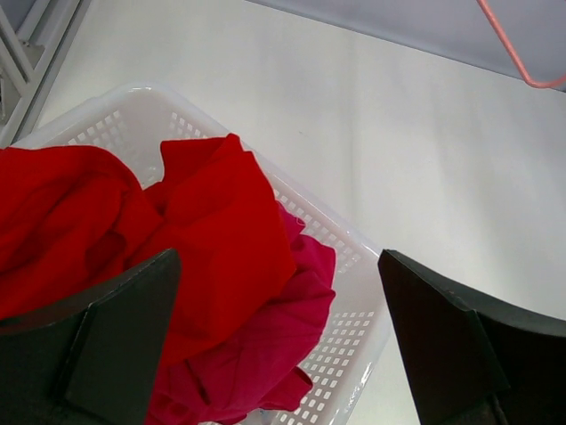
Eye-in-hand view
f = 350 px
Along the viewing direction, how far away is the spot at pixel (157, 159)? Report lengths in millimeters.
As far as I can tell, the spot at pixel (157, 159) is 411 mm from the camera.

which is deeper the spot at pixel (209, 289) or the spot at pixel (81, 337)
Depth comparison of the spot at pixel (209, 289) and the spot at pixel (81, 337): the farther is the spot at pixel (209, 289).

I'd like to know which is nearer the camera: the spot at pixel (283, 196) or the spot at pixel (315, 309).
Weighing the spot at pixel (283, 196) against the spot at pixel (315, 309) for camera distance, the nearer is the spot at pixel (315, 309).

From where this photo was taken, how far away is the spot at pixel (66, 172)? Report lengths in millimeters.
The scene depth at the spot at pixel (66, 172) is 238 mm.

